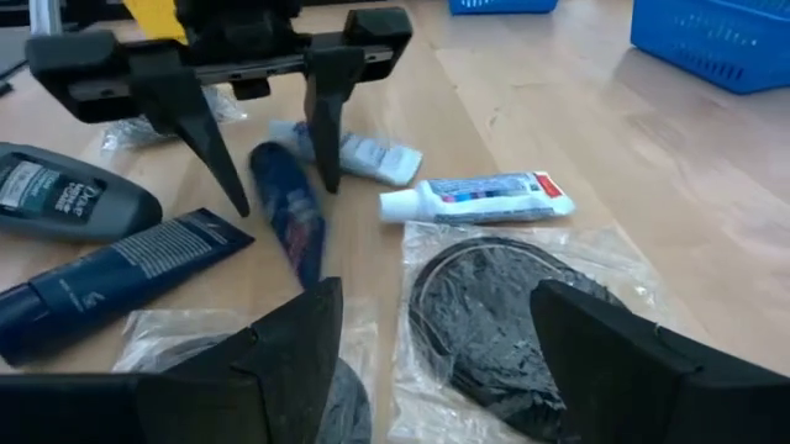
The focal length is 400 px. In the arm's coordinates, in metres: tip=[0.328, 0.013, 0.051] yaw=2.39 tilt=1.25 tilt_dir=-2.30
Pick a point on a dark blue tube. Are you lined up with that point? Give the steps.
Dark blue tube: pixel (78, 296)
Where the gripper would land if it went straight down: (434, 401)
Error right in the image ≈ -0.142 m
Error up in the image ≈ 0.035 m
Image right, in the arm's axes = (cos(yaw), sin(yaw)) = (cos(2.39), sin(2.39)) = (-0.731, 0.683)
Image up, in the arm's axes = (-sin(yaw), cos(yaw)) = (-0.683, -0.731)
Move = error right × image right + error up × image up = -0.142 × (-0.731, 0.683) + 0.035 × (-0.683, -0.731) = (0.080, -0.123) m
New position = tip + move = (0.328, 0.013) + (0.080, -0.123) = (0.408, -0.110) m
Distance to move = √(0.080² + (-0.123)²) = 0.147 m
Lined up (within 0.02 m)? 0.147 ≥ 0.02, so no
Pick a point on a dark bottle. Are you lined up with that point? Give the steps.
Dark bottle: pixel (67, 201)
Where the gripper would land if it went straight down: (434, 401)
Error right in the image ≈ -0.177 m
Error up in the image ≈ 0.089 m
Image right, in the arm's axes = (cos(yaw), sin(yaw)) = (cos(2.39), sin(2.39)) = (-0.731, 0.683)
Image up, in the arm's axes = (-sin(yaw), cos(yaw)) = (-0.683, -0.731)
Move = error right × image right + error up × image up = -0.177 × (-0.731, 0.683) + 0.089 × (-0.683, -0.731) = (0.069, -0.186) m
New position = tip + move = (0.328, 0.013) + (0.069, -0.186) = (0.397, -0.173) m
Distance to move = √(0.069² + (-0.186)²) = 0.198 m
Lined up (within 0.02 m)? 0.198 ≥ 0.02, so no
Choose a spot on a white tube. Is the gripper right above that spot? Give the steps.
White tube: pixel (520, 196)
Where the gripper would land if it went straight down: (434, 401)
Error right in the image ≈ 0.052 m
Error up in the image ≈ 0.102 m
Image right, in the arm's axes = (cos(yaw), sin(yaw)) = (cos(2.39), sin(2.39)) = (-0.731, 0.683)
Image up, in the arm's axes = (-sin(yaw), cos(yaw)) = (-0.683, -0.731)
Move = error right × image right + error up × image up = 0.052 × (-0.731, 0.683) + 0.102 × (-0.683, -0.731) = (-0.108, -0.039) m
New position = tip + move = (0.328, 0.013) + (-0.108, -0.039) = (0.220, -0.026) m
Distance to move = √((-0.108)² + (-0.039)²) = 0.115 m
Lined up (within 0.02 m)? 0.115 ≥ 0.02, so no
